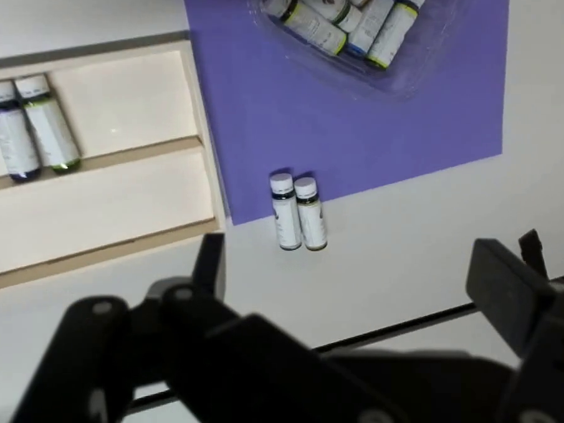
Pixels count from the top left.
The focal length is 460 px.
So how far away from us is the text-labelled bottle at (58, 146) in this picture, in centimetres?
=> 37.7 cm
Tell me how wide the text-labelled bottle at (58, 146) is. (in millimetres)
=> 25 mm
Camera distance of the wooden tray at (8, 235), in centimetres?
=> 40.9 cm
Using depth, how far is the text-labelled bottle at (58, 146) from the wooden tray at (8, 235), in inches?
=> 4.0 in
